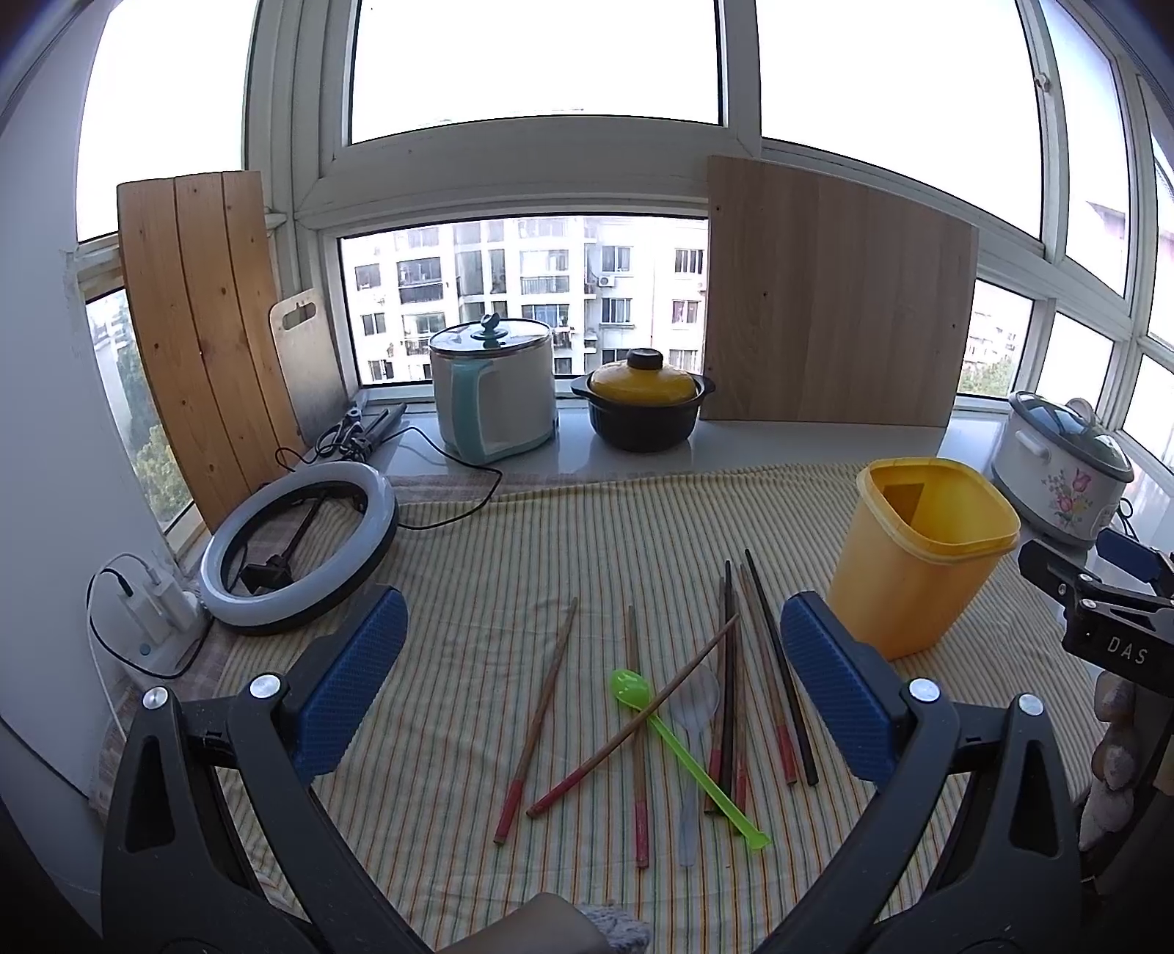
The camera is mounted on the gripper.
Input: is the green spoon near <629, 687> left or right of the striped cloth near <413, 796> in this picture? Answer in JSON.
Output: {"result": "right"}
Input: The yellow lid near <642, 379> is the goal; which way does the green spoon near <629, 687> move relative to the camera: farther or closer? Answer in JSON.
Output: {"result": "farther"}
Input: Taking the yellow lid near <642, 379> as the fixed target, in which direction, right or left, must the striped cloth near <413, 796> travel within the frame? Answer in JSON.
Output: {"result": "right"}
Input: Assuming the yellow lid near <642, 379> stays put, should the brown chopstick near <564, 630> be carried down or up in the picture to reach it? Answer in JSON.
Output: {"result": "up"}
